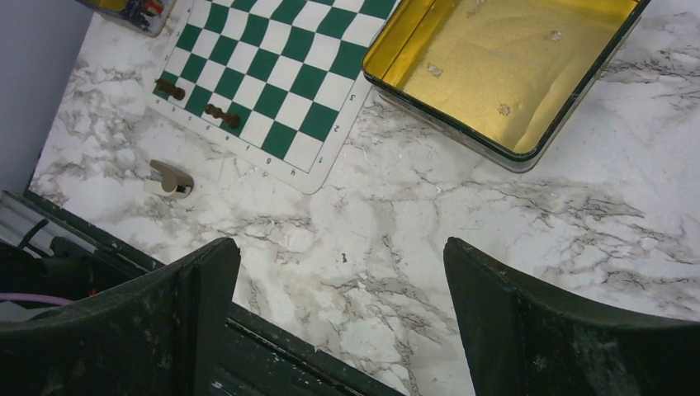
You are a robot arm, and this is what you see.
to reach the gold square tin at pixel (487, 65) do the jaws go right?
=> Yep
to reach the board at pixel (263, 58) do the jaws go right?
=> Nope
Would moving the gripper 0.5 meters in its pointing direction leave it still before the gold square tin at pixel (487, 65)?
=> Nope
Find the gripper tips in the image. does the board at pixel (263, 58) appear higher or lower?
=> The board at pixel (263, 58) is higher in the image.
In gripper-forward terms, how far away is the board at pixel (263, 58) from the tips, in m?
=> It's 0.334 meters.
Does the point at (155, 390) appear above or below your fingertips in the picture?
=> The point at (155, 390) appears below the fingertips in the picture.
